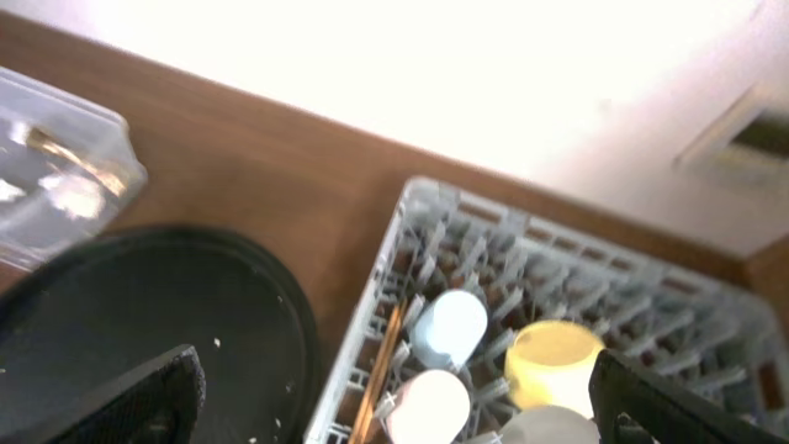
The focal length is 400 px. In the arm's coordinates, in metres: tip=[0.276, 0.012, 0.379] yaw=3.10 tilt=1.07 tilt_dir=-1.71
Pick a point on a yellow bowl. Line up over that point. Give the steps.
Yellow bowl: pixel (551, 353)
Spot straight below the gripper: below the picture
Gap right in the picture ≈ 0.219 m
Gap up in the picture ≈ 0.106 m
Picture right, in the arm's axes = (cos(yaw), sin(yaw)) = (cos(3.10), sin(3.10)) = (-0.999, 0.042)
Picture up, in the arm's axes = (-sin(yaw), cos(yaw)) = (-0.042, -0.999)
Move = gap right × picture right + gap up × picture up = 0.219 × (-0.999, 0.042) + 0.106 × (-0.042, -0.999) = (-0.223, -0.097) m
Target = tip + move = (0.276, 0.012) + (-0.223, -0.097) = (0.053, -0.085) m
Distance to move = √((-0.223)² + (-0.097)²) = 0.243 m
Lined up before the move (within 0.02 m)? 0.243 ≥ 0.02, so no
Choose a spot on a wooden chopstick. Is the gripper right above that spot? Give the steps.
Wooden chopstick: pixel (365, 412)
Spot straight below the gripper: below the picture
Gap right in the picture ≈ 0.038 m
Gap up in the picture ≈ 0.059 m
Picture right, in the arm's axes = (cos(yaw), sin(yaw)) = (cos(3.10), sin(3.10)) = (-0.999, 0.042)
Picture up, in the arm's axes = (-sin(yaw), cos(yaw)) = (-0.042, -0.999)
Move = gap right × picture right + gap up × picture up = 0.038 × (-0.999, 0.042) + 0.059 × (-0.042, -0.999) = (-0.040, -0.057) m
Target = tip + move = (0.276, 0.012) + (-0.040, -0.057) = (0.236, -0.045) m
Distance to move = √((-0.040)² + (-0.057)²) = 0.070 m
Lined up (within 0.02 m)? 0.070 ≥ 0.02, so no
